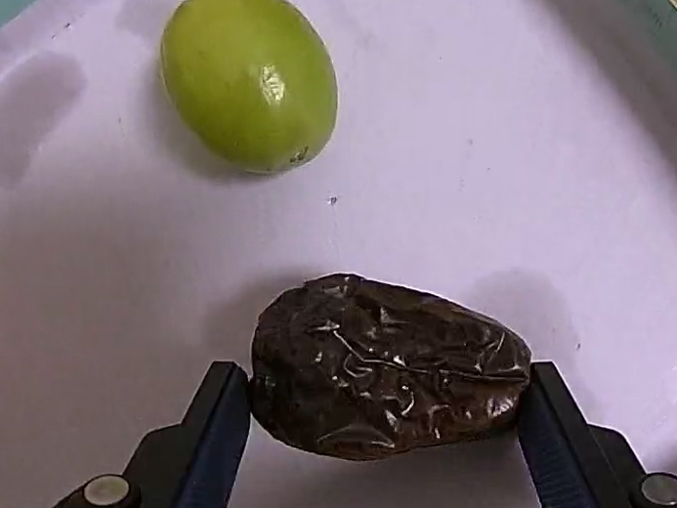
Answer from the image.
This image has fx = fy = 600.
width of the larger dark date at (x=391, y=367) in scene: 3 cm
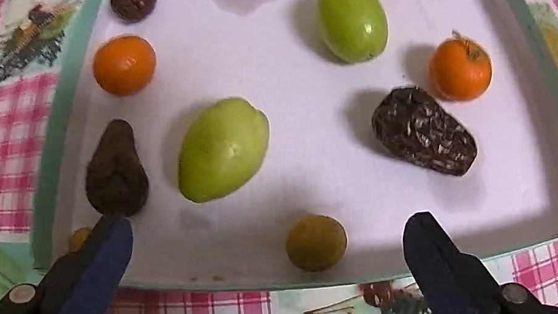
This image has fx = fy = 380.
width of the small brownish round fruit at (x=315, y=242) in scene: 3 cm
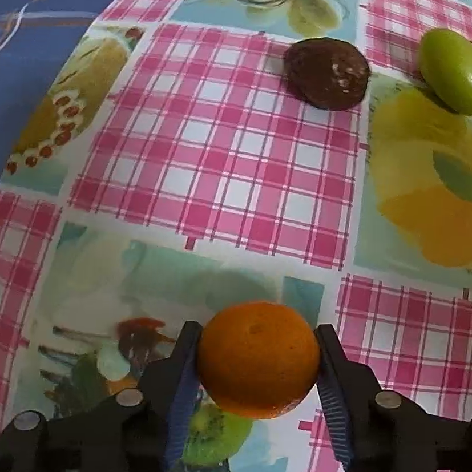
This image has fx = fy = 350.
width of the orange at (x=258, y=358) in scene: 4 cm
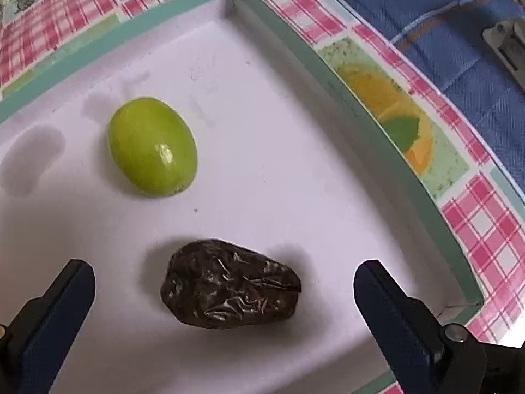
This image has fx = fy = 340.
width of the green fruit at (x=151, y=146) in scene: 4 cm
